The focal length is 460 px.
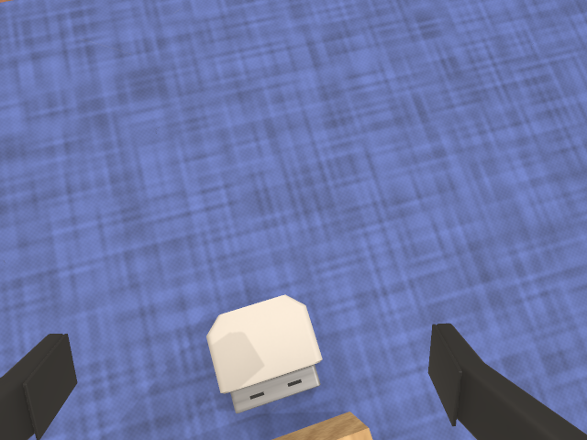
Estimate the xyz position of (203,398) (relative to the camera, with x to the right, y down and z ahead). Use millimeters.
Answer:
(-33, 65, 171)

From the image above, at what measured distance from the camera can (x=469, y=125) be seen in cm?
20.4

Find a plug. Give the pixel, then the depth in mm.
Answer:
(264, 352), 166 mm

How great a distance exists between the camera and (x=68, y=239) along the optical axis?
0.606 ft

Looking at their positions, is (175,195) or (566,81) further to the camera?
(566,81)

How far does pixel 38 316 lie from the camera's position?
177 mm

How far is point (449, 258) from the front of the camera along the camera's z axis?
7.38 inches

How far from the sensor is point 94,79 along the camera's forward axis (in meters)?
0.204

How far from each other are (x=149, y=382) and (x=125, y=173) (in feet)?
0.273

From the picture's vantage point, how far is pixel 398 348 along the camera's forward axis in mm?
177

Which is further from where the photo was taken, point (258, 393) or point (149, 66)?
point (149, 66)

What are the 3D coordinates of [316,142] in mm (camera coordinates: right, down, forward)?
(10, -33, 199)

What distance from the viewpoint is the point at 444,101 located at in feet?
0.678

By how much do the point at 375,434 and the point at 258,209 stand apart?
0.096 meters

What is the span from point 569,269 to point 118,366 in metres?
0.181

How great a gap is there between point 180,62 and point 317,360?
140 millimetres

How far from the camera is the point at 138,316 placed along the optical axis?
0.178 metres

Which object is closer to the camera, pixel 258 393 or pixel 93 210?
pixel 258 393
